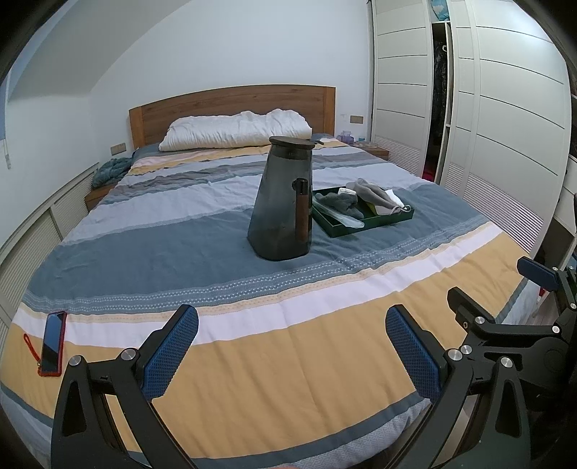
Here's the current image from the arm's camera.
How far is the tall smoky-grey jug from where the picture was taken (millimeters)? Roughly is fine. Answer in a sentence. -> The z-distance from the camera to the tall smoky-grey jug is 387 mm.
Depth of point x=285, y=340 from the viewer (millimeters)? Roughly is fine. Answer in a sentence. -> Measured from the camera, point x=285, y=340 is 299 mm away.
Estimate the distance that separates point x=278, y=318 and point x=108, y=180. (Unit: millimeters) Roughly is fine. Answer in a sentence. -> The actual distance between point x=278, y=318 and point x=108, y=180 is close to 1845 mm.
